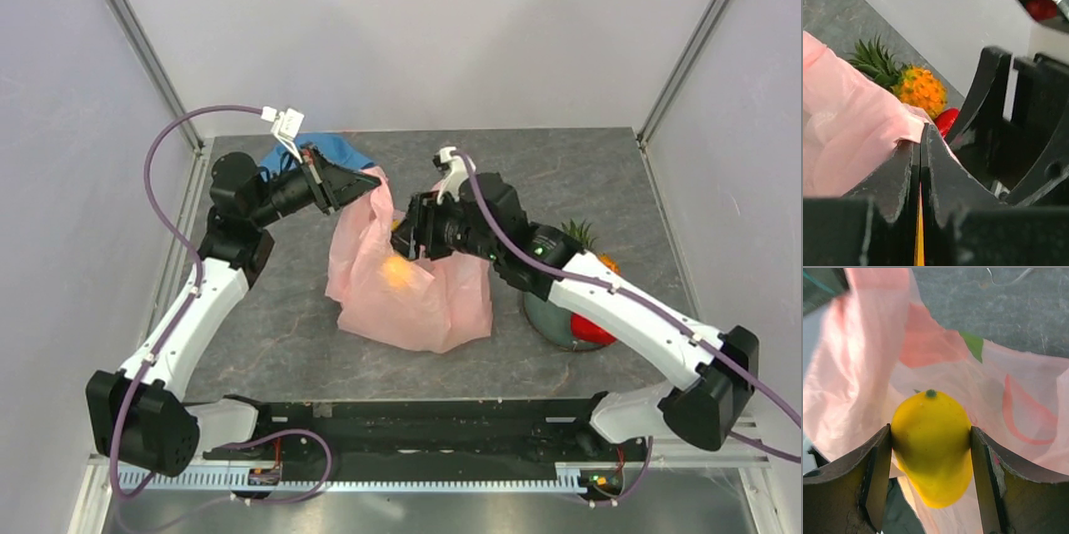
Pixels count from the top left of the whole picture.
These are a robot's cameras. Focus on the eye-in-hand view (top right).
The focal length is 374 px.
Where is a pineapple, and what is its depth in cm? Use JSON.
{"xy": [919, 87], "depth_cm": 61.4}
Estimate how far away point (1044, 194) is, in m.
0.187
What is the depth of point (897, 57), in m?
0.802
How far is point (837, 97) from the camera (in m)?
0.162
